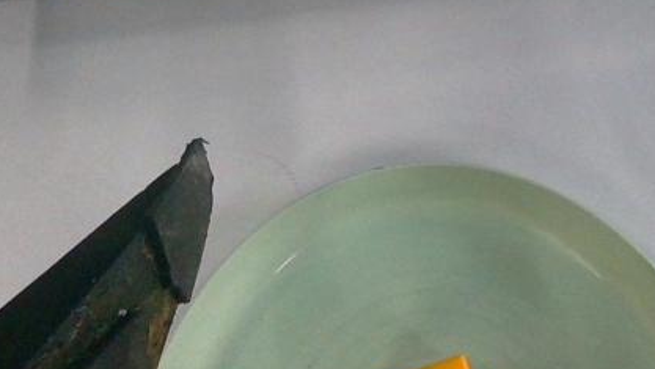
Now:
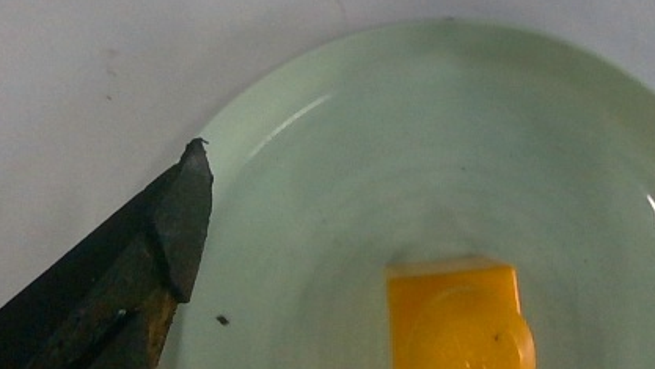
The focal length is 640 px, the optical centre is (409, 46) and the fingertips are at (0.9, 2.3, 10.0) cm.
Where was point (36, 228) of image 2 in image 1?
out of view
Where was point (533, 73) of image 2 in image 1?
[462, 200]
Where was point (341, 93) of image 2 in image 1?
[304, 250]
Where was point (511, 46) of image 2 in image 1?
[439, 181]
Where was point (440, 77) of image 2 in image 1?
[386, 219]
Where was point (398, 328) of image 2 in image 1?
out of view
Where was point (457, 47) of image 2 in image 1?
[396, 191]
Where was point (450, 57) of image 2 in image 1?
[391, 200]
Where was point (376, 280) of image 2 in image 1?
out of view
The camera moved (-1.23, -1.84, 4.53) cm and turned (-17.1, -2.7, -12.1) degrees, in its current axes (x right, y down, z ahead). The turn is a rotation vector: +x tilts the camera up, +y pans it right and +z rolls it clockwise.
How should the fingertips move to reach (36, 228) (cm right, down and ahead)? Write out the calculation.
In image 1: out of view, so can't triangulate
Depth by eye ~ 17.9 cm
Right of the camera = (x - centre x) * depth / focal length = (36 - 409) * 17.9 / 640 = -10.4 cm
Down from the camera = (y - centre y) * depth / focal length = (228 - 46) * 17.9 / 640 = 5.1 cm
From the fingertips = (right, down, depth) - fingertips = (-10.4, 5.1, 17.9) - (0.9, 2.3, 10.0) = (-11.3, 2.8, 7.9) cm
Between the fingers? no
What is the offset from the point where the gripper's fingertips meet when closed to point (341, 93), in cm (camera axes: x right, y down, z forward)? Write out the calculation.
In image 1: (304, 250)
Lens distortion: small
Without the rotation = (304, 250) rotated by (17.1, 2.7, 12.1) degrees = (320, 31)
Shift in y = 31 - 93 = -62 px
Pixels from centre = 31 - 46 = -15 px
Depth = (focal length * move down - pixels from centre * move ahead) / shift = (640 * (-1.84) - (-15) * 4.53) / (-62) = (-1177.6 - (-67.95)) / (-62) = -1109.65 / (-62) = 17.9 cm
Right of the camera = (x - centre x) * depth / focal length = (341 - 409) * 17.9 / 640 = -1.9 cm
Down from the camera = (y - centre y) * depth / focal length = (93 - 46) * 17.9 / 640 = 1.3 cm
From the fingertips = (right, down, depth) - fingertips = (-1.9, 1.3, 17.9) - (0.9, 2.3, 10.0) = (-2.8, -1.0, 7.9) cm
Between the fingers? no
